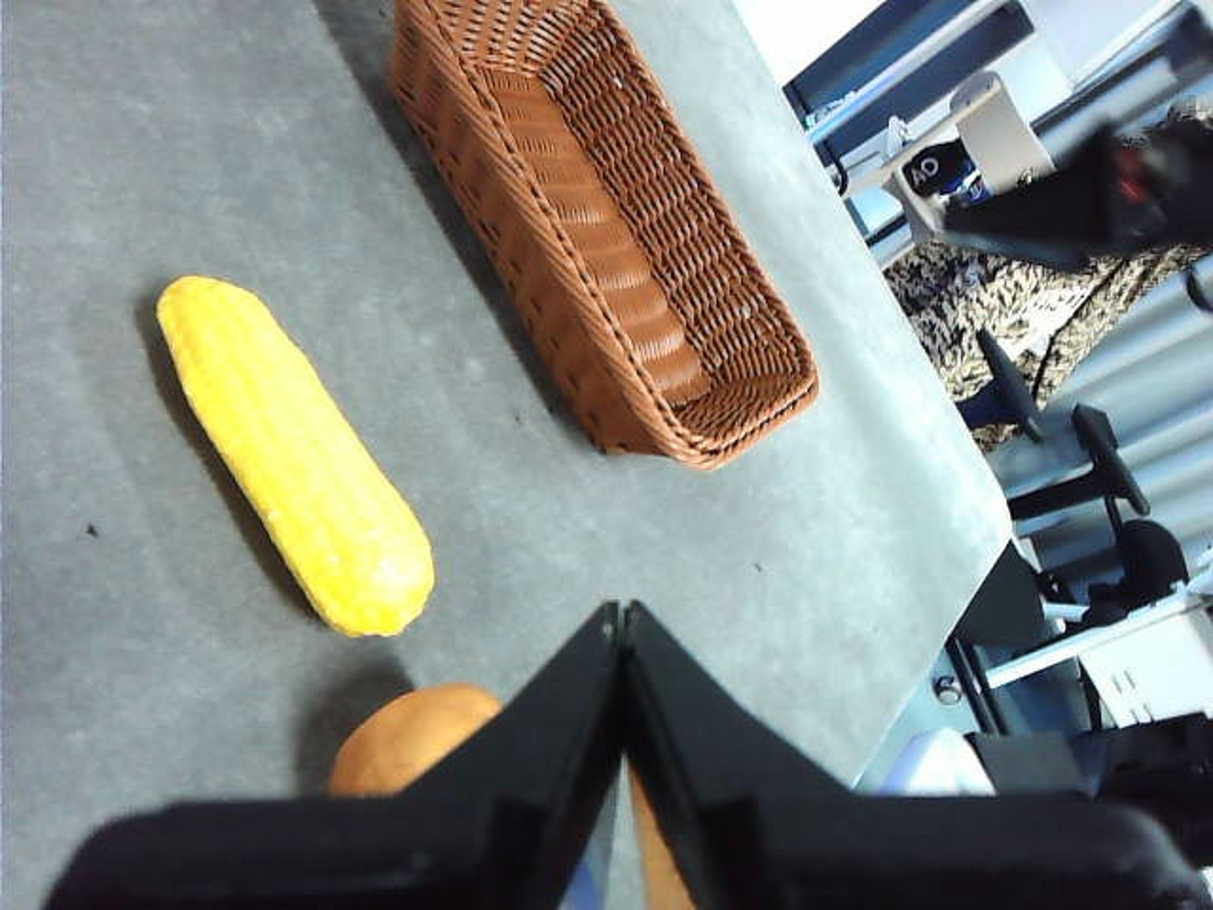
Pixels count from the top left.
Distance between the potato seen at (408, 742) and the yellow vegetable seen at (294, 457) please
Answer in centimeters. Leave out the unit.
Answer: 9.4
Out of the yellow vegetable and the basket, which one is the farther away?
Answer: basket
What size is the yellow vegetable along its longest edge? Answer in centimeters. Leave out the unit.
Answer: 13.5
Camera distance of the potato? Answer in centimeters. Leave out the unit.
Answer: 24.1
